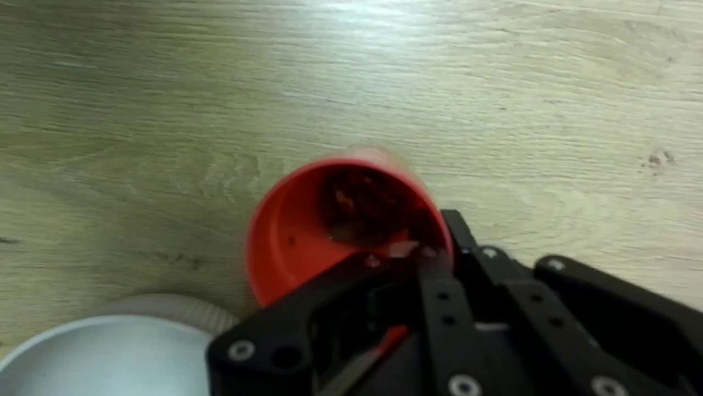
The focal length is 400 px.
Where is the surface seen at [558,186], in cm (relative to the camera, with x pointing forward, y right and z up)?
(26.4, 13.4, 0.9)

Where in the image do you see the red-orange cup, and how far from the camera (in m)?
(291,230), 0.179 m

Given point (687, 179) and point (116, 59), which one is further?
point (687, 179)

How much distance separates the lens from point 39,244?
0.245 metres

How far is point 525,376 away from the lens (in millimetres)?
82

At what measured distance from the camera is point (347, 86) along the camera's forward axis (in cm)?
23.7

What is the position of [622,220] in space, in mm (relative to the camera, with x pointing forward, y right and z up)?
(273, 182, -14)

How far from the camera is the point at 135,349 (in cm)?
24.6

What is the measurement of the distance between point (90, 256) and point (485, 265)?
239 mm

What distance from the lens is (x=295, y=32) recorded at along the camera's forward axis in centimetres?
22.8

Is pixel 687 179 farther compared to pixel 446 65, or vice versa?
pixel 687 179

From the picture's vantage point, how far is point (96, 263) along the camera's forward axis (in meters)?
0.250

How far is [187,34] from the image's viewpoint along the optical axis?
0.733 feet

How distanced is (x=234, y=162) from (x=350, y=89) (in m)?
0.082

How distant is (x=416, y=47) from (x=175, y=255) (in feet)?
0.637

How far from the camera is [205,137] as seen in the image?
23.8cm

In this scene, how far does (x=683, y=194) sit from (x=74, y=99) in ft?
1.265

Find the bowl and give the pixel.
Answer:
(110,357)

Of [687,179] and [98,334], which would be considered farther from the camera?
[687,179]
